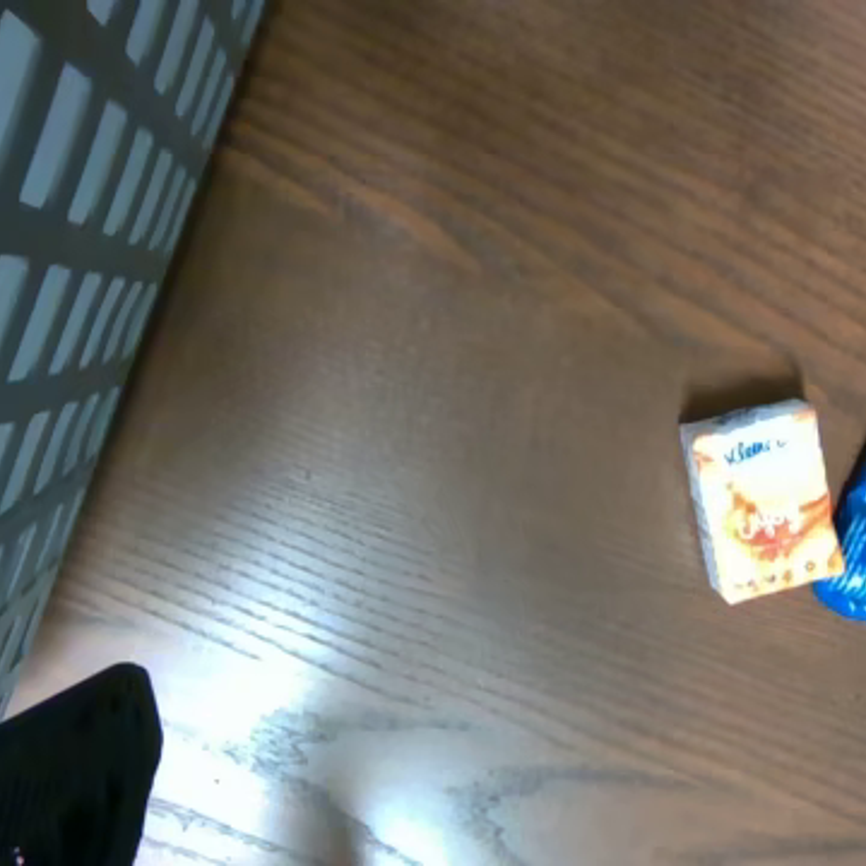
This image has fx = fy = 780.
I need the width of the small orange box at (751, 448). No need to be exact. Answer: 2 inches or so.
What's the distance from my viewpoint to the small orange box at (751, 448)? No need to be exact. Answer: 12 inches from the camera.
